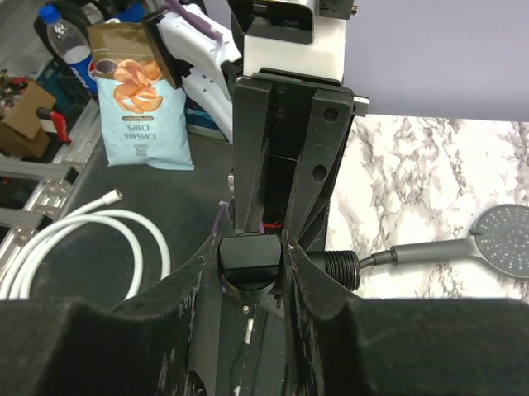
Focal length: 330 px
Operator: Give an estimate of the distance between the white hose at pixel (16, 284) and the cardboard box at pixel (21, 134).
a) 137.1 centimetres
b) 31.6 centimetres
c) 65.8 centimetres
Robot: a
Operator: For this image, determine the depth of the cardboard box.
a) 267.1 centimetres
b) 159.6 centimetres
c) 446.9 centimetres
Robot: b
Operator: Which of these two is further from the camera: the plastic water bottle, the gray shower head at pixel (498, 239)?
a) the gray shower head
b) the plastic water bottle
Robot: b
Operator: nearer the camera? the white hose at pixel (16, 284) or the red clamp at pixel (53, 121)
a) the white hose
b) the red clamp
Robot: a
